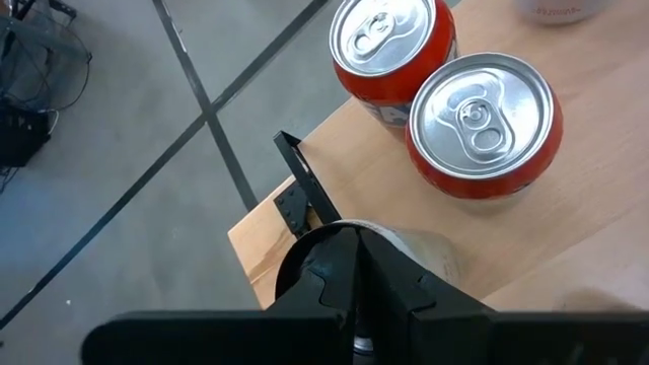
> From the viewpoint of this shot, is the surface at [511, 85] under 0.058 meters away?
no
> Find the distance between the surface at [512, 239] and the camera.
about 0.227 meters
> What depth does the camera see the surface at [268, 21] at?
about 1.719 meters
